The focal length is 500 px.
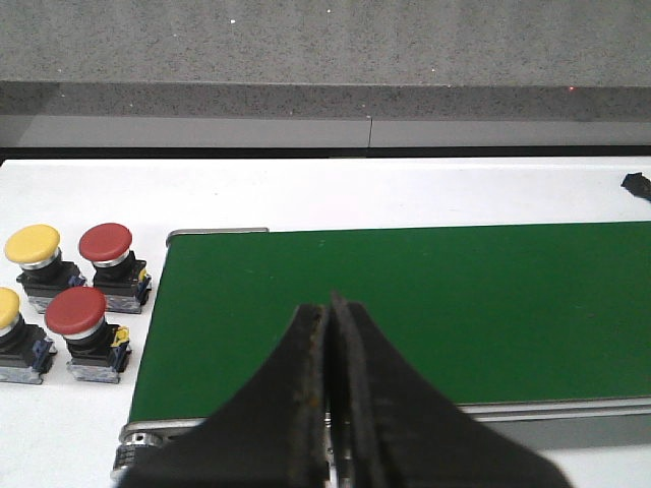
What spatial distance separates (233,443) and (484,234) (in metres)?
0.368

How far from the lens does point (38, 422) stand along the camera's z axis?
350 mm

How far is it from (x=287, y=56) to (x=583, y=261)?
36.4 centimetres

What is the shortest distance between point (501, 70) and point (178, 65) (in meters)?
0.346

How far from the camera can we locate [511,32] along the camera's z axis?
2.014 feet

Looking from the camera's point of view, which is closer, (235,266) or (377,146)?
(235,266)

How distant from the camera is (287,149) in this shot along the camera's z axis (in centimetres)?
58.0

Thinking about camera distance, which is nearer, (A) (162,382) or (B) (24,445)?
(A) (162,382)

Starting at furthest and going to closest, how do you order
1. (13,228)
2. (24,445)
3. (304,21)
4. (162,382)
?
(304,21) → (13,228) → (24,445) → (162,382)

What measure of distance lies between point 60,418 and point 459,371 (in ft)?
0.904

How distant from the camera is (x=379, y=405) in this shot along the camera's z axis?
70mm

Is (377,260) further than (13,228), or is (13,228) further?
(13,228)

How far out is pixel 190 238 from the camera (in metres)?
0.390

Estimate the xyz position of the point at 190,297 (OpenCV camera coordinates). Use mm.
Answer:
(-95, 53, 351)

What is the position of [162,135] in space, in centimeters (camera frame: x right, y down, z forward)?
(-18.3, -9.6, 55.9)

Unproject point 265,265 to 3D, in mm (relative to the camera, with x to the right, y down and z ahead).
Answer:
(-45, 33, 373)

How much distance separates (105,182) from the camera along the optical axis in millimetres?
540

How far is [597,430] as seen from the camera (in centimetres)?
32.8

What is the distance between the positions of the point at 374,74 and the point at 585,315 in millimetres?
314

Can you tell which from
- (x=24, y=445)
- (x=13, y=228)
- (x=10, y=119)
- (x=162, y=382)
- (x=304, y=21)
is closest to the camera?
(x=162, y=382)

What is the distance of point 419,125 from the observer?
55.9cm

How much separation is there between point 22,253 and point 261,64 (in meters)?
0.300

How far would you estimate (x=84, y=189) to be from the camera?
0.531 metres
